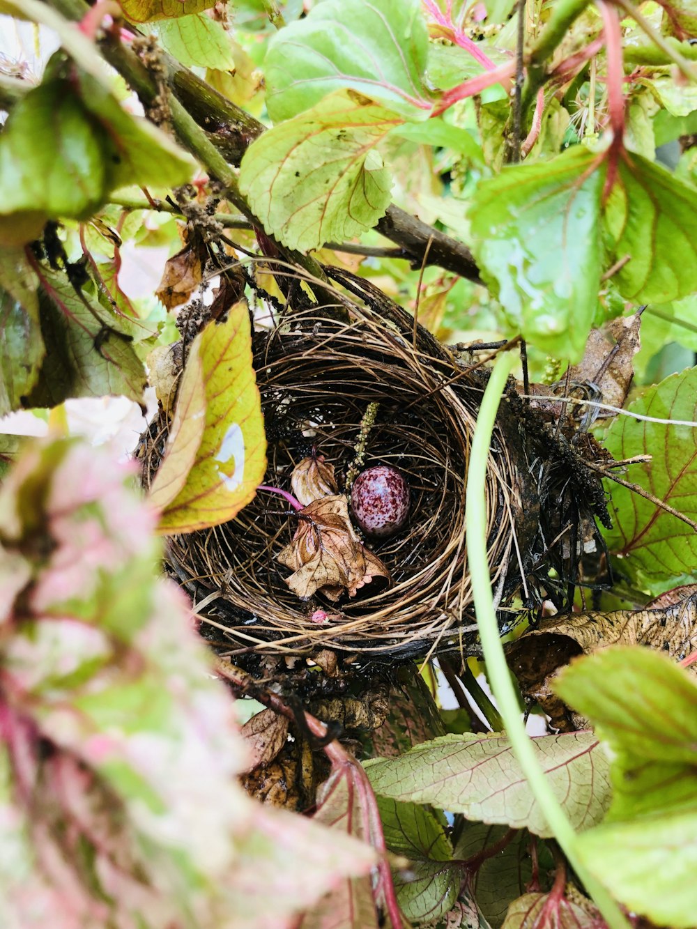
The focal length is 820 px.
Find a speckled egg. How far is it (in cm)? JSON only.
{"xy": [380, 501], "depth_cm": 23.7}
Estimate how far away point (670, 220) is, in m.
0.140
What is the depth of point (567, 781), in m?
0.150
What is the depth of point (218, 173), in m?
0.160
